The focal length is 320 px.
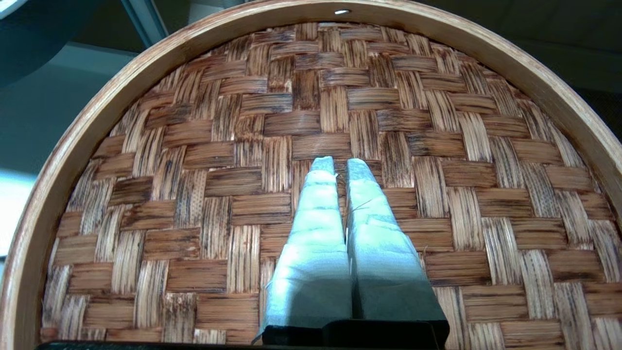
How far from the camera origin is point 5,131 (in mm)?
505

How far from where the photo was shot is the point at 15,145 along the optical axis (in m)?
0.492

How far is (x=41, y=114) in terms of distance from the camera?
0.519 meters

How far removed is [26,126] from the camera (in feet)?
1.669

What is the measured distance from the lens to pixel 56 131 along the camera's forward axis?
502mm

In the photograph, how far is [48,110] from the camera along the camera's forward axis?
20.64 inches
